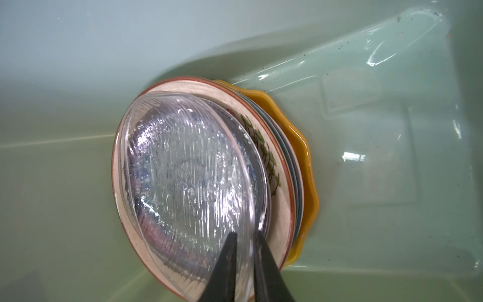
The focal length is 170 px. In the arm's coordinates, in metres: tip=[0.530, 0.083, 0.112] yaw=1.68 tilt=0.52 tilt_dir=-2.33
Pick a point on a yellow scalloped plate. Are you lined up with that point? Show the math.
Yellow scalloped plate: pixel (260, 98)
Going straight down, the gripper lands at: (246, 231)
Gap right in the picture ≈ -0.005 m (measured in the arm's xy plane; from this camera angle, the point appears right of the landing spot)
Gap up in the picture ≈ 0.084 m
Picture right, in the arm's axes = (cos(yaw), sin(yaw)) = (cos(1.68), sin(1.68)) = (-0.109, 0.994)
Picture up, in the arm's axes = (-sin(yaw), cos(yaw)) = (-0.994, -0.109)
Move = gap right · picture right + gap up · picture up = -0.005 · (-0.109, 0.994) + 0.084 · (-0.994, -0.109) = (-0.083, -0.014) m
Target = tip + move = (0.530, 0.083) + (-0.083, -0.014) = (0.447, 0.069) m
Length of the move = √((-0.083)² + (-0.014)²) = 0.084 m
Lined up (within 0.02 m)? 0.084 ≥ 0.02, so no
